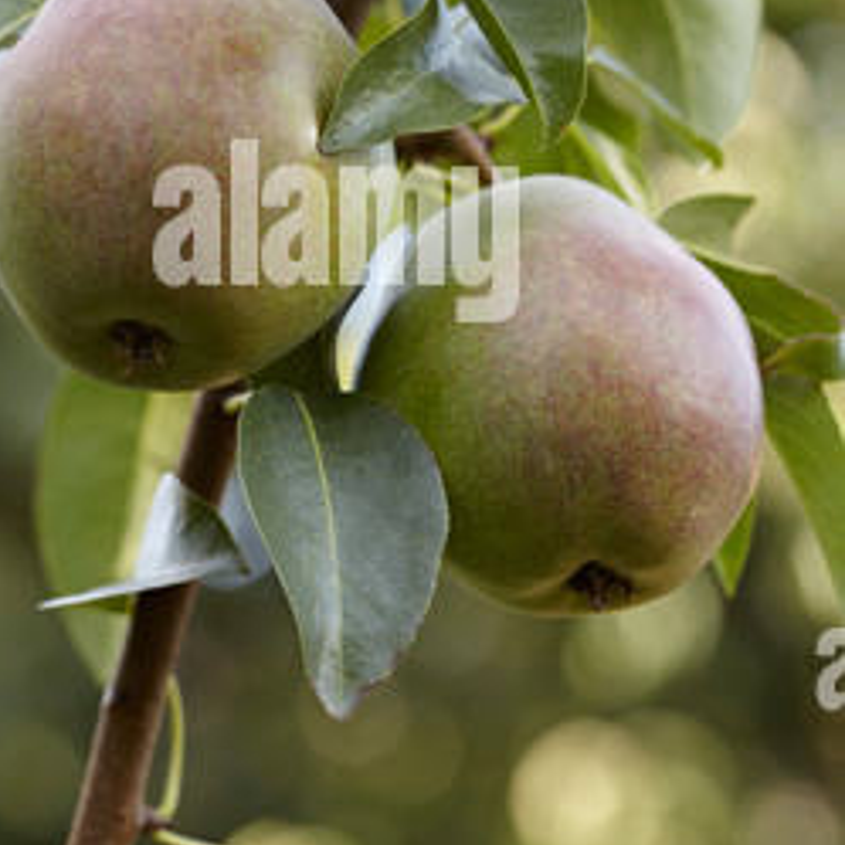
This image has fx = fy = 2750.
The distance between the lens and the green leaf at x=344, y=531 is 43.6 cm.
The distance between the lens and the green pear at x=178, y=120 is 42.8 cm.
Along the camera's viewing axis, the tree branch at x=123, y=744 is 52.8 cm out.
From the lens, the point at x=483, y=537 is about 46.5 cm away.
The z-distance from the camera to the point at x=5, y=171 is 43.9 cm.
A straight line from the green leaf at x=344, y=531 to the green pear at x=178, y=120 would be 7.0 cm long.
